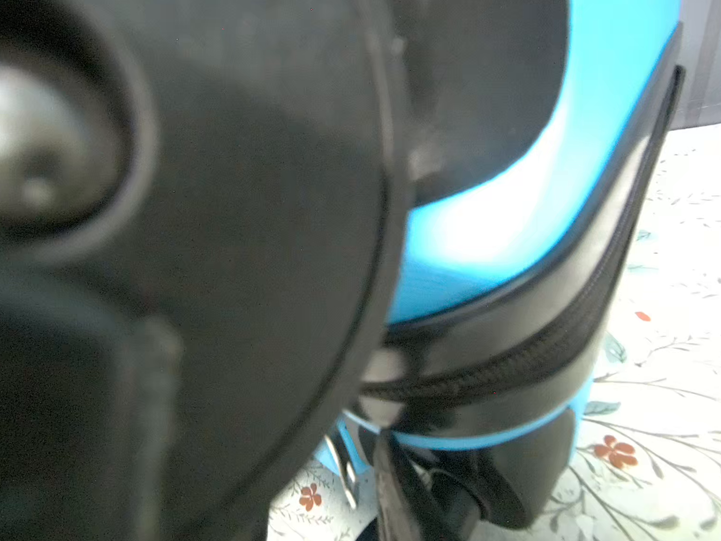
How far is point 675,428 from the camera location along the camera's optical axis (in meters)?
0.177

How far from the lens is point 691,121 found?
0.422m

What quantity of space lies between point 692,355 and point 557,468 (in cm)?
14.8

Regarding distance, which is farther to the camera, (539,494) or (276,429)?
(539,494)

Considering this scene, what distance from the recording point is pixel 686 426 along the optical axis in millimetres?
177

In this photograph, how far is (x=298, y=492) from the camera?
194mm

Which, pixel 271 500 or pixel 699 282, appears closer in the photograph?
pixel 271 500

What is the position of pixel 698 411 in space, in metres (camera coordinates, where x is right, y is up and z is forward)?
(0.168, -0.066, 0.181)

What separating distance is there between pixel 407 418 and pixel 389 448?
1.1 cm

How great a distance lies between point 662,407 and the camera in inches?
7.29

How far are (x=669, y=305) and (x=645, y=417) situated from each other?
0.087 metres

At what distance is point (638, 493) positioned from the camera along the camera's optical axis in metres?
0.160

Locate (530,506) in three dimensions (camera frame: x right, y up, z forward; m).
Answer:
(0.057, -0.075, 0.116)

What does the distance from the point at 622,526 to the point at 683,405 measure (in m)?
0.072

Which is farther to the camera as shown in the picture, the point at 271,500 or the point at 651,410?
the point at 651,410

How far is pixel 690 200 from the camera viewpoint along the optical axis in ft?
0.991

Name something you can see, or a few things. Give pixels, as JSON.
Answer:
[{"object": "zipper", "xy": [525, 352]}]

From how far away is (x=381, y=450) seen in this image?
9.0cm
